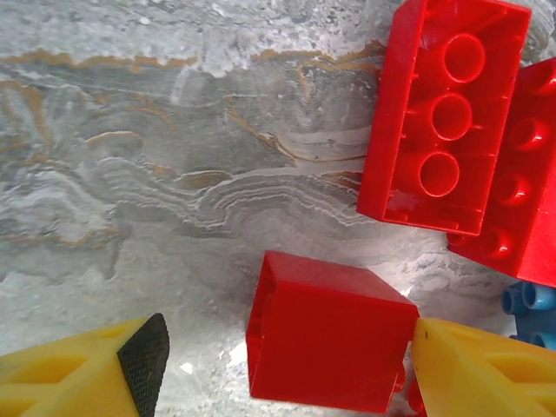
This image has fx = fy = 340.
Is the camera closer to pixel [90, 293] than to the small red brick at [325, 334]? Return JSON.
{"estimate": false}
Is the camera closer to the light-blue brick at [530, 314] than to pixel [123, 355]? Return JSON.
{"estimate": false}
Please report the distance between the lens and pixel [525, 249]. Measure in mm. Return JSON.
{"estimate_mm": 92}
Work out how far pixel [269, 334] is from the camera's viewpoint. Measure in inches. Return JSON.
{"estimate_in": 3.3}
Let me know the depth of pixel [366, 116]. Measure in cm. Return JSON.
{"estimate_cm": 11.2}
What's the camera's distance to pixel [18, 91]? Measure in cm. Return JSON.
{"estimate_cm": 9.7}
